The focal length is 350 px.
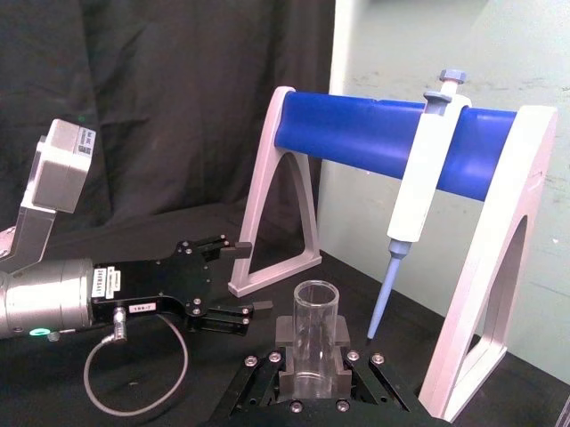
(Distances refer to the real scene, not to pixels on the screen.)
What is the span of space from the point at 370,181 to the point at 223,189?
367 millimetres

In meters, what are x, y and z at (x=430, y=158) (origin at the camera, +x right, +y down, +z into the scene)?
(0.114, -0.043, 0.272)

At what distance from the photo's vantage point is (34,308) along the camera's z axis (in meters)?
0.260

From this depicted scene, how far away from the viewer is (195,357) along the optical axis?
0.386m

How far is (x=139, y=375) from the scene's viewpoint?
35.7cm

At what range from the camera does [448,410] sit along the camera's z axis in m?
0.325

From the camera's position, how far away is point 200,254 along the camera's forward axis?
344mm

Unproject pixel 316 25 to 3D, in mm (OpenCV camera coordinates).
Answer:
(73, -427, 786)

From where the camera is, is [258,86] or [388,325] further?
[258,86]

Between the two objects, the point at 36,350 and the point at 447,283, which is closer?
the point at 36,350

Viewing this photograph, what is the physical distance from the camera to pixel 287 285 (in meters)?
0.527

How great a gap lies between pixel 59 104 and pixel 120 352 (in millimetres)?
442

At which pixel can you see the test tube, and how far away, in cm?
(315, 331), 13.8 cm

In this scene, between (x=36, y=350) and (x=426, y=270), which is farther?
(x=426, y=270)

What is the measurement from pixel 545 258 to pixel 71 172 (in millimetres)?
737

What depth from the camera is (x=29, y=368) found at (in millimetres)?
359

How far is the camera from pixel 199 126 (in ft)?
2.412

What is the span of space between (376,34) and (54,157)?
76.3cm
